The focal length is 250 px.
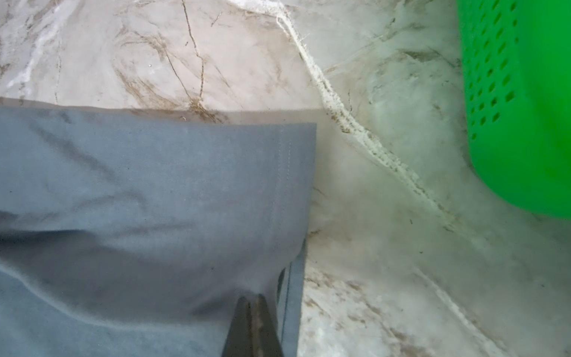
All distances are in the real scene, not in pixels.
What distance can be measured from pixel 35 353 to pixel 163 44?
22.5 cm

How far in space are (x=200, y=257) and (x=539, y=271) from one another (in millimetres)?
192

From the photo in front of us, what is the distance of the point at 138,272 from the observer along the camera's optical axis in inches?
6.03

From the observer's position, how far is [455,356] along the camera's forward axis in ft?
0.50

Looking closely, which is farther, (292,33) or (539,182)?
(292,33)

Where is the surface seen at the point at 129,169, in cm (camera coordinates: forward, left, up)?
(16.8, 11.3, 0.6)

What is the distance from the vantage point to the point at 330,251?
6.43 inches

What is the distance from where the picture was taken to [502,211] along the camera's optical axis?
0.540 ft

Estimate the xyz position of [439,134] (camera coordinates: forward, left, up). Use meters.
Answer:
(0.174, -0.097, 0.027)

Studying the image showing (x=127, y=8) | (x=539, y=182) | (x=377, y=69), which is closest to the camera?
(x=539, y=182)

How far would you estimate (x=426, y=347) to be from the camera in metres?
0.15

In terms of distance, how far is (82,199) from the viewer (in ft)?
0.54

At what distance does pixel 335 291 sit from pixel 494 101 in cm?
12.3

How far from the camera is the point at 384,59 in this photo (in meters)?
0.19

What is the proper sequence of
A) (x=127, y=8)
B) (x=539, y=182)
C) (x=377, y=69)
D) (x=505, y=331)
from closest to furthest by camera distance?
(x=539, y=182) → (x=505, y=331) → (x=377, y=69) → (x=127, y=8)

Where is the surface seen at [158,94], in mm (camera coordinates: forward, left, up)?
(189, 103, 64)

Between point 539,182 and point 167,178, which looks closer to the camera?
point 539,182

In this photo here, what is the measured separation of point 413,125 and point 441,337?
116 millimetres

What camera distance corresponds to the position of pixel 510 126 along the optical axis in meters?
0.12

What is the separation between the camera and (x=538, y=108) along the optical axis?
0.10 m

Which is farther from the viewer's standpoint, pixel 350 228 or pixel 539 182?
pixel 350 228

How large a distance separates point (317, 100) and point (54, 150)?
20.5cm

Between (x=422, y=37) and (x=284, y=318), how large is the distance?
20.0cm
